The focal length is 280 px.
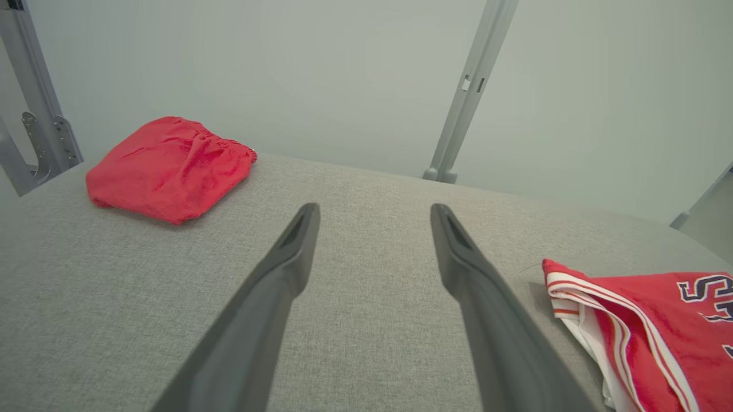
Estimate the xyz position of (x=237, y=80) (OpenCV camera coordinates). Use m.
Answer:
(-0.280, -0.254, 0.602)

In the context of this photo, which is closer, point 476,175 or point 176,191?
point 176,191

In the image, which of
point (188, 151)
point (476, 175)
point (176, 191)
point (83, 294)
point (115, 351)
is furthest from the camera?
point (476, 175)

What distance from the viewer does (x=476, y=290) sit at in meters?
0.075

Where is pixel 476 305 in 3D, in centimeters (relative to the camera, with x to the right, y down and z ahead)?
(2.9, 2.9, 7.3)

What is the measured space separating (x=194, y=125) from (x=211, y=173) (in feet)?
0.452

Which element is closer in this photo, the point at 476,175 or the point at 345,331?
the point at 345,331

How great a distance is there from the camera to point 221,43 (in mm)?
559

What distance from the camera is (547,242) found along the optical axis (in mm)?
365

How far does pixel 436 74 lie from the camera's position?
63.0cm

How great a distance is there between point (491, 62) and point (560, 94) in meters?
0.208

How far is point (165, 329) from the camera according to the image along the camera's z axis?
0.189 m

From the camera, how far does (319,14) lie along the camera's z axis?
549 mm

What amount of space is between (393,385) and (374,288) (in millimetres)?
79

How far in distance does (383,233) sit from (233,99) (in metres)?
0.509

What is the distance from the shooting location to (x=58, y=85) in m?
0.567

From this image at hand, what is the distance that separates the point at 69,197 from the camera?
0.273 m

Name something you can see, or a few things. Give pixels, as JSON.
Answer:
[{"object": "garment", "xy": [658, 326]}]
